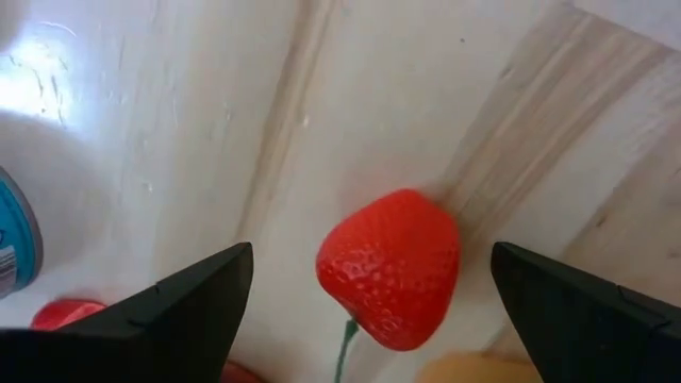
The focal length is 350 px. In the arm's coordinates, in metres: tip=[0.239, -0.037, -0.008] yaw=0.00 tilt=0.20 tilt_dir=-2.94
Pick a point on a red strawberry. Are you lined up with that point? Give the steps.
Red strawberry: at (388, 251)
Spot straight below the gripper: (375, 254)
Offset right in the image ≈ 0.005 m
Offset up in the image ≈ 0.013 m
Image right, in the arm's axes = (cos(yaw), sin(yaw)) = (cos(0.00), sin(0.00)) = (1.000, 0.000)
Image up, in the arm's axes = (-sin(yaw), cos(yaw)) = (0.000, 1.000)
Move = offset right × image right + offset up × image up = 0.005 × (1.000, 0.000) + 0.013 × (0.000, 1.000) = (0.005, 0.013) m
Goal = tip + move = (0.239, -0.037) + (0.005, 0.013) = (0.244, -0.024) m
Length of the move = √(0.005² + 0.013²) = 0.014 m
Lined up (within 0.02 m)? 0.014 < 0.02, so yes
